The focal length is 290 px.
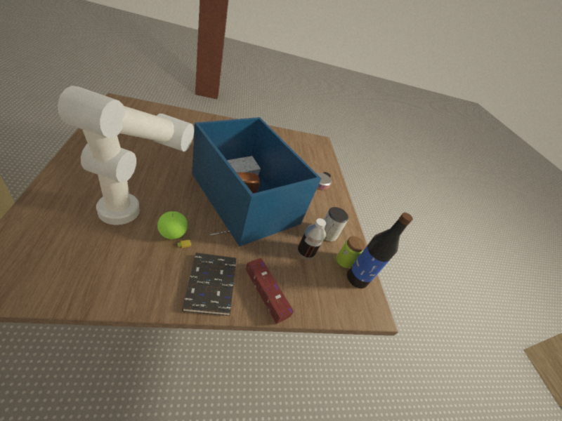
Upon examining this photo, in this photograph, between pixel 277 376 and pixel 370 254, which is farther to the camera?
pixel 277 376

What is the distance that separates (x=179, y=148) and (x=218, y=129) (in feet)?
0.67

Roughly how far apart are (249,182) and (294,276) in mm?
333

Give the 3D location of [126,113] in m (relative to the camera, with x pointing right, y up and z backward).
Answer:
(-0.371, 0.234, -0.687)

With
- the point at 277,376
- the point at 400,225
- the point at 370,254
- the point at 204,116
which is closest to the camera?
the point at 400,225

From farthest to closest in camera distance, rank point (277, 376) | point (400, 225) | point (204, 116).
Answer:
point (204, 116), point (277, 376), point (400, 225)

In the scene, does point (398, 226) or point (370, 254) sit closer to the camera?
point (398, 226)

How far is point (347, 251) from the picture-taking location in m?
0.91

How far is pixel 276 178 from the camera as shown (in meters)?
1.09

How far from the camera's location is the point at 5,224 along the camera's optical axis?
2.530ft

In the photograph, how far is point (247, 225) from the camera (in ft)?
2.80

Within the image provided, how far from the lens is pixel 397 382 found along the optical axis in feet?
4.50

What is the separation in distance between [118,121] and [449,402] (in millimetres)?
1779

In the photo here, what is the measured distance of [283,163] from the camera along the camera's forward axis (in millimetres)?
1034

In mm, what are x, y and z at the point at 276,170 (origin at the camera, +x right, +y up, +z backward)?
(-17, 150, -1080)

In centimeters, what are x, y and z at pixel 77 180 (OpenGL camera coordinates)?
(-66.7, 9.8, -93.8)

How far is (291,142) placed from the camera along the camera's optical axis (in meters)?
1.46

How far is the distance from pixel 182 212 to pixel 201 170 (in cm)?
16.3

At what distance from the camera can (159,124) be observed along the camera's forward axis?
780mm

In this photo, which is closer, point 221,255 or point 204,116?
point 221,255

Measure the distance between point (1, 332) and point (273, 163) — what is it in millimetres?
1250

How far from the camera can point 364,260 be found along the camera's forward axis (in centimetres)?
85.2

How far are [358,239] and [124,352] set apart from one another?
104.9 cm
